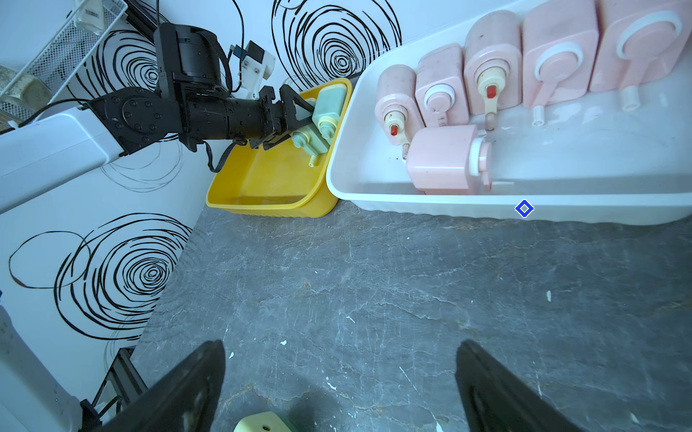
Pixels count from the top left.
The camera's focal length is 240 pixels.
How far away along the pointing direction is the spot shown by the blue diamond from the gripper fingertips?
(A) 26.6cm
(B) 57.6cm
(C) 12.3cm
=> (C)
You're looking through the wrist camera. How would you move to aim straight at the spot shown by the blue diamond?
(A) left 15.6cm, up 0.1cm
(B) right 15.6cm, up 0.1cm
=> (B)
